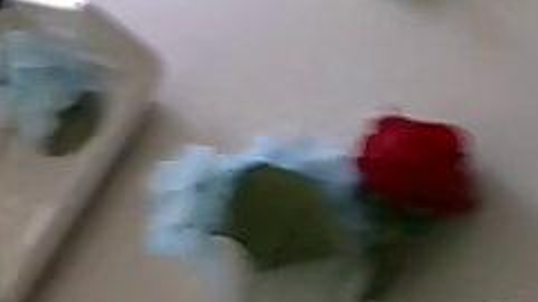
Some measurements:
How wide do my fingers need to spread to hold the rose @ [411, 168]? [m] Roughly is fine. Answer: 0.07 metres, roughly.
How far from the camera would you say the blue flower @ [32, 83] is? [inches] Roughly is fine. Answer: Depth: 36 inches.
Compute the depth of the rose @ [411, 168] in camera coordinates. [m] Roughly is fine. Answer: The depth is 0.54 metres.
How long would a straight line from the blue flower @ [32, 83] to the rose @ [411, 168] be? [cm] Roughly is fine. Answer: 47 centimetres or so.
